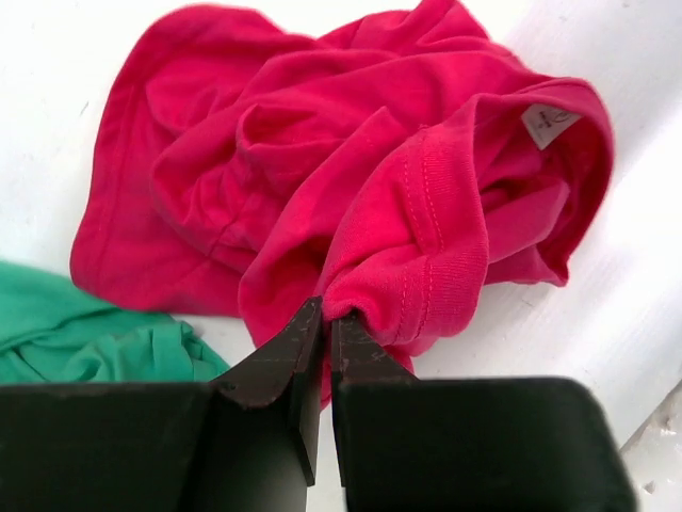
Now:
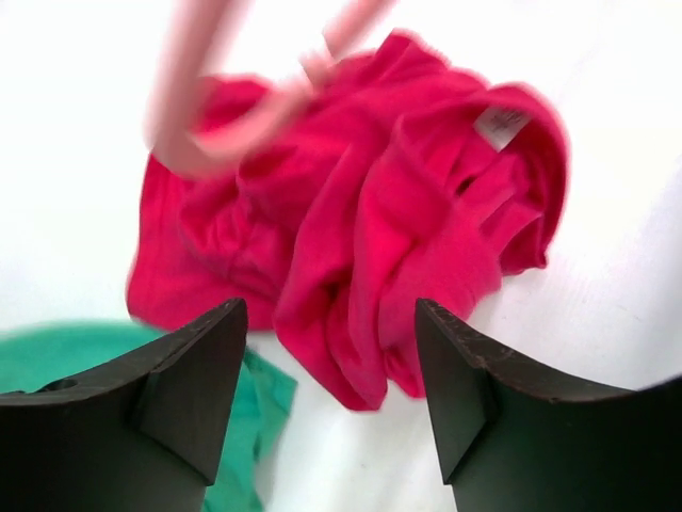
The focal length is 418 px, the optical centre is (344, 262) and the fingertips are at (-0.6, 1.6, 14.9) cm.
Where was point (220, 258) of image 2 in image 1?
[203, 231]
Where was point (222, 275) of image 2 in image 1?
[202, 251]
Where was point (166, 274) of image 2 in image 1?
[125, 240]
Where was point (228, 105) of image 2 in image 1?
[224, 43]
